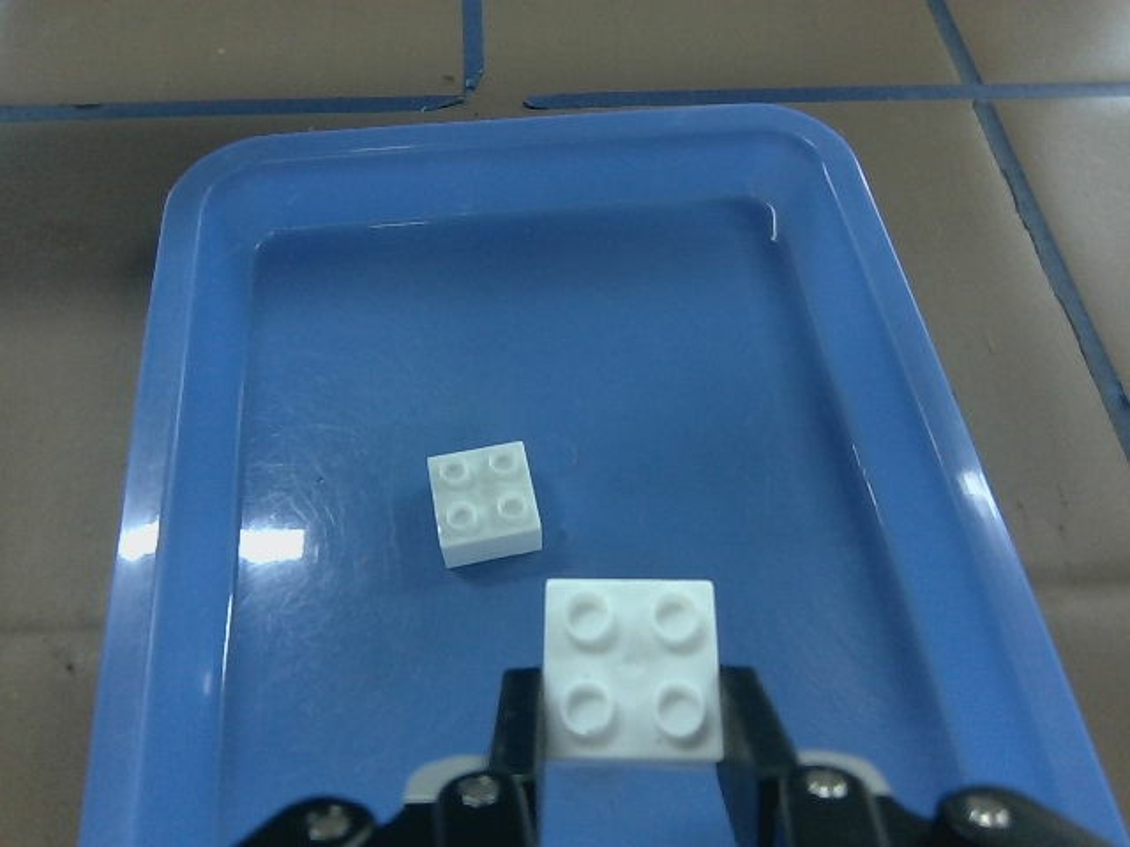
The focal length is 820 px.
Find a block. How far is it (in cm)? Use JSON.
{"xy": [629, 666], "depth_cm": 14.7}
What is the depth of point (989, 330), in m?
0.32
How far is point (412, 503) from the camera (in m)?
0.28
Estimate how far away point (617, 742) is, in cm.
14.2
